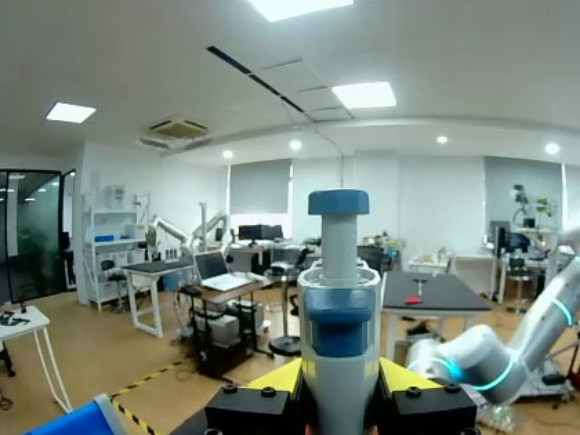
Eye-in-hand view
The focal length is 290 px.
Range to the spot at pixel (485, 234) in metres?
About 4.30 m.
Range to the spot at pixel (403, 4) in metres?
About 1.40 m.
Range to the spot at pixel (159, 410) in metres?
About 1.56 m.
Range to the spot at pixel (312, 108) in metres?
About 3.49 m.
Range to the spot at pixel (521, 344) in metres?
About 0.41 m.
